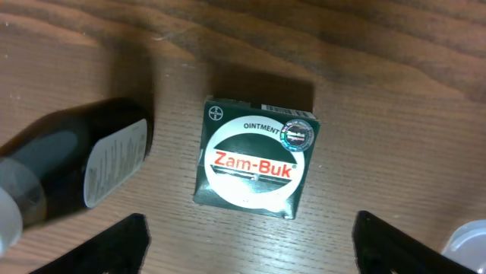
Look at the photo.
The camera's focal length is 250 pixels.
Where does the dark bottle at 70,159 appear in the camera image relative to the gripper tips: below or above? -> above
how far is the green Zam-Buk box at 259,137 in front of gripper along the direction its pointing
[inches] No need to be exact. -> 2 in
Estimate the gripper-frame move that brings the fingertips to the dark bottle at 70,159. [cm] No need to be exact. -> left: 7 cm; up: 2 cm; forward: 1 cm
